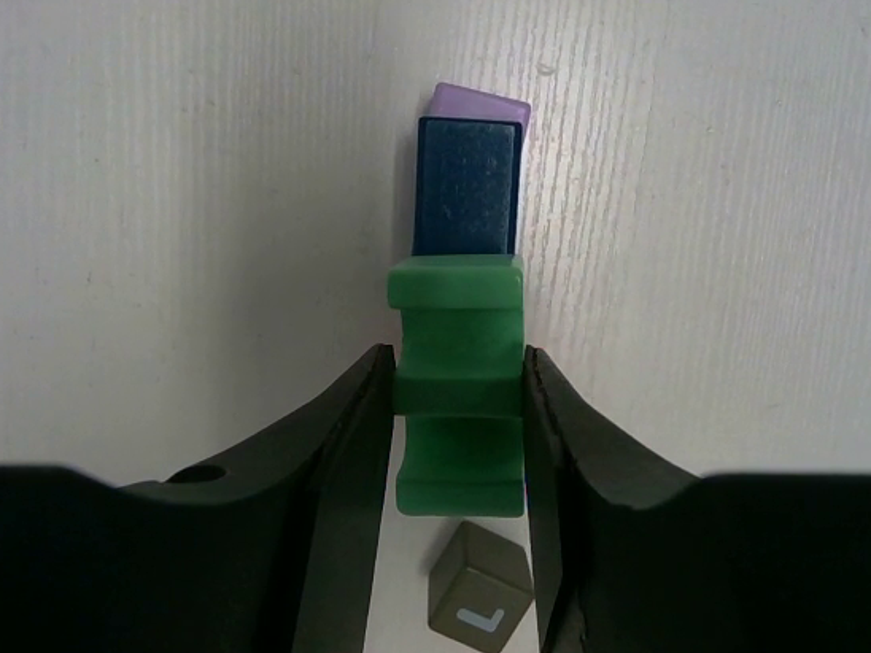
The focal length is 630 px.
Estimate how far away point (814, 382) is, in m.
0.245
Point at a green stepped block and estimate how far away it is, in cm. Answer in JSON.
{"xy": [460, 302], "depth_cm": 14.1}
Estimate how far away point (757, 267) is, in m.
0.235
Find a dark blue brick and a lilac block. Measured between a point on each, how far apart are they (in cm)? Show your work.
Dark blue brick: at (471, 159), depth ≈ 17.7 cm
Lilac block: at (452, 100), depth ≈ 18.6 cm
Gap across the image ≈ 2.1 cm
Depth gap = 18.6 - 17.7 = 0.9 cm
Total distance = √(gap across the image² + depth gap²) = √(2.1² + 0.9²) = 2.3 cm
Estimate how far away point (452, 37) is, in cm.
21.3
